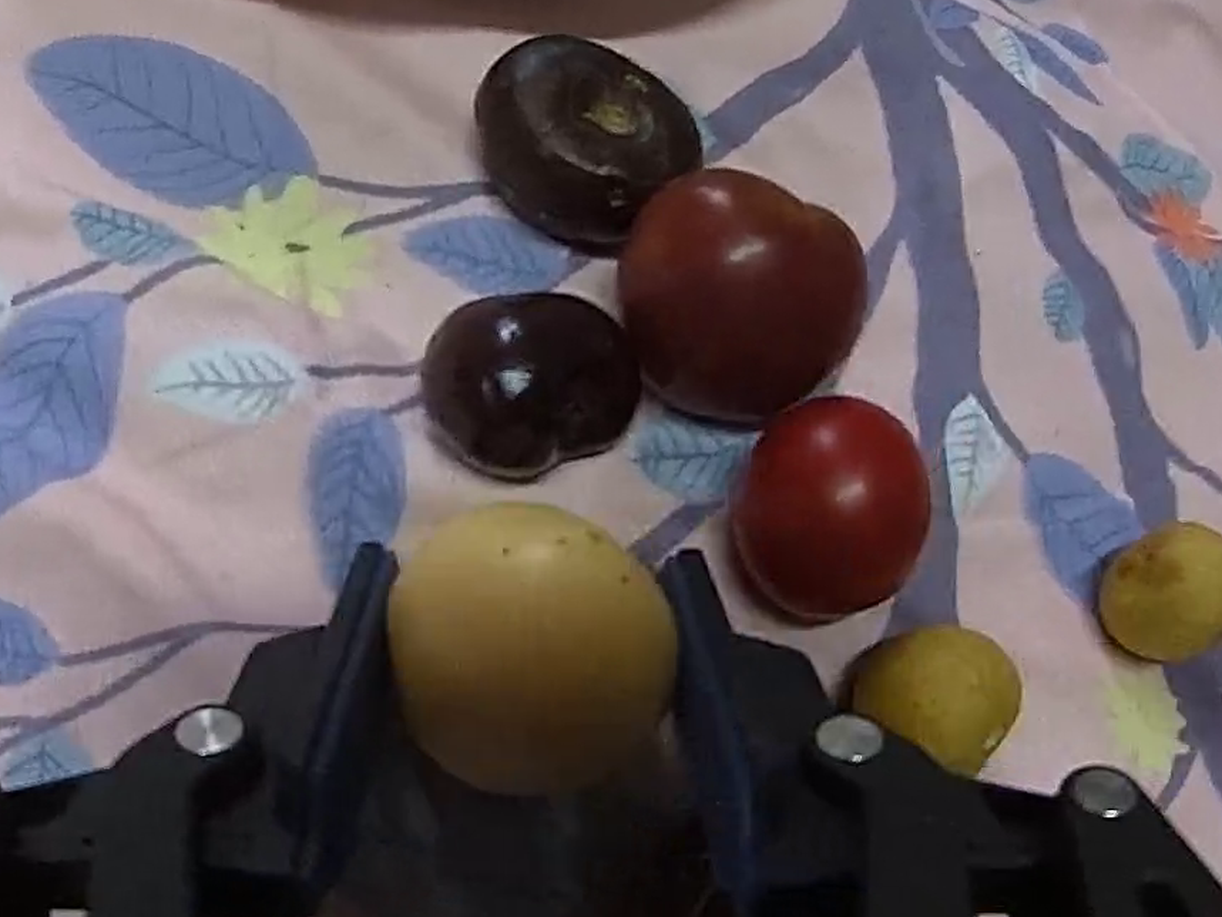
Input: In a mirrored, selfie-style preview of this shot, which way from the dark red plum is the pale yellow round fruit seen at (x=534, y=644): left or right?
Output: right
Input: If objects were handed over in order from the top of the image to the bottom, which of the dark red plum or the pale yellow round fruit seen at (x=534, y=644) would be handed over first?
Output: the dark red plum
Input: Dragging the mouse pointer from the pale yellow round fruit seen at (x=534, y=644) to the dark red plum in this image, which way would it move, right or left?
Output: right
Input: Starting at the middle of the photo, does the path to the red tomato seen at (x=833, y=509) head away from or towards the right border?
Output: towards
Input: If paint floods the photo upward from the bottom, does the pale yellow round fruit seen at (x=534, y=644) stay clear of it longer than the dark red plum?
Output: no
